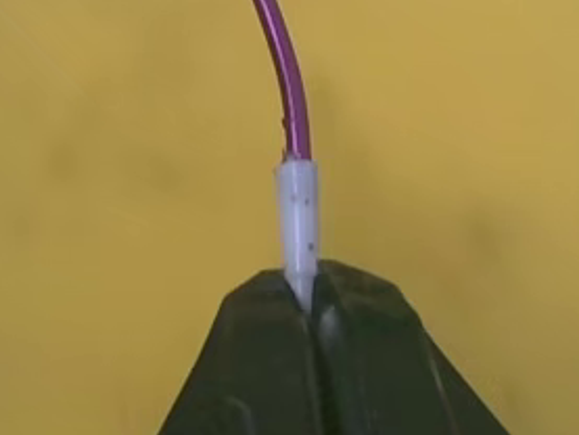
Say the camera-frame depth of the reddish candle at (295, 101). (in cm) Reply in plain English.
Maybe 11.5 cm.
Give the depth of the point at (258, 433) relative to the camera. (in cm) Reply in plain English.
Looks like 6.7 cm.
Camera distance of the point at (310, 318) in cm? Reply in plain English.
Looks like 8.6 cm.
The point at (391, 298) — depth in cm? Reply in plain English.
Somewhere near 8.6 cm.
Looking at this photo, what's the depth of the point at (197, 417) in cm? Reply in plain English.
The point at (197, 417) sits about 7.0 cm away.
